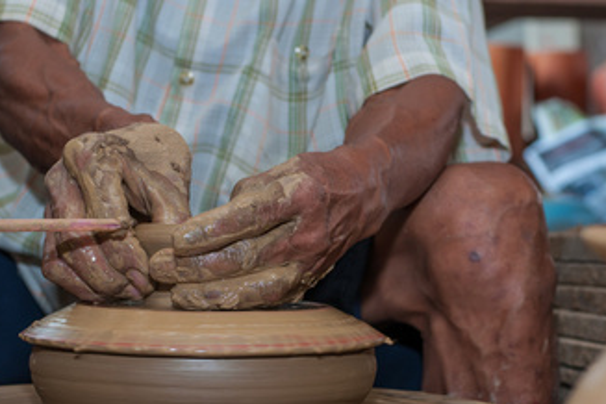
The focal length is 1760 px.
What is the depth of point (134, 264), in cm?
134.0
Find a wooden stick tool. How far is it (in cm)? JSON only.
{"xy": [39, 225], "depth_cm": 123.9}
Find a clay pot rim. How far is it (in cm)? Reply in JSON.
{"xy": [202, 332], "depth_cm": 126.2}
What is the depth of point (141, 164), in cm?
138.0
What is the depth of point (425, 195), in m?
1.668
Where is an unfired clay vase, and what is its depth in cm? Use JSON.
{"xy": [202, 369], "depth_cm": 125.2}
